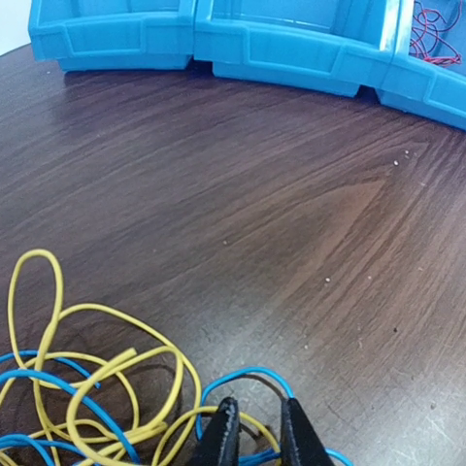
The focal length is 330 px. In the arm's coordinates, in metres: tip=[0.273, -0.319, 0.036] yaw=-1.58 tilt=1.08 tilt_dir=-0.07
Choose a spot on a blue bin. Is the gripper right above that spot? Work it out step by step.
Blue bin: pixel (87, 34)
Spot straight below the gripper: (252, 420)
Error right in the image: about -0.145 m
Error up in the image: about 0.244 m
Image right, in the arm's axes = (cos(yaw), sin(yaw)) = (cos(-1.58), sin(-1.58)) = (-0.009, -1.000)
Image up, in the arm's axes = (-sin(yaw), cos(yaw)) = (1.000, -0.009)
Move = error right * image right + error up * image up = -0.145 * (-0.009, -1.000) + 0.244 * (1.000, -0.009) = (0.245, 0.143) m
Goal = tip + move = (0.273, -0.319) + (0.245, 0.143) = (0.518, -0.176) m
Distance to move = sqrt(0.245^2 + 0.143^2) = 0.284 m
Lined up (within 0.02 m)? 0.284 >= 0.02, so no
